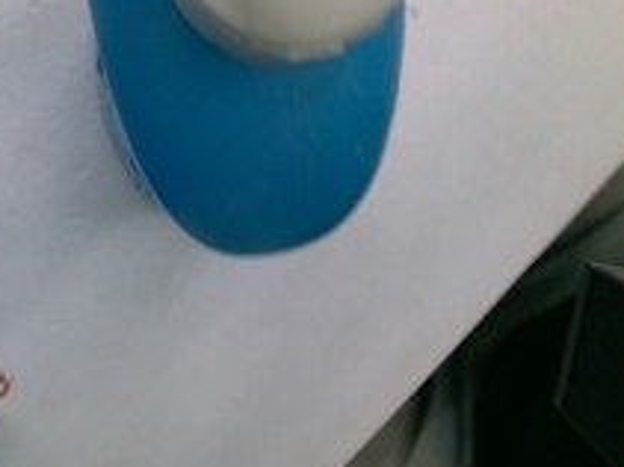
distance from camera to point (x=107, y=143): 25.4 cm
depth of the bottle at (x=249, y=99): 10.1 cm
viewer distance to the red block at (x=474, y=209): Not in the image
